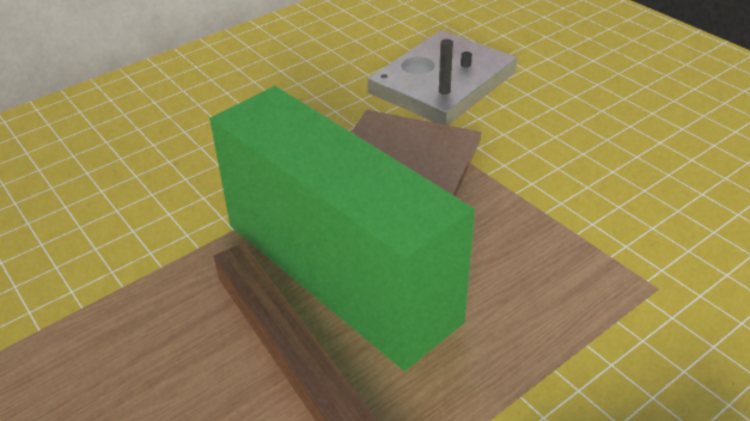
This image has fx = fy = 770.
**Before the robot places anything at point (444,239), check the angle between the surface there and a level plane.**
~89°

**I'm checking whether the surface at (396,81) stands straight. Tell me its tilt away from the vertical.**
~89°

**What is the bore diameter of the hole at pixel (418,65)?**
~2.9 cm

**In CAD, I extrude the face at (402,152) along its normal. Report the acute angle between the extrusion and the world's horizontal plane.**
~90°

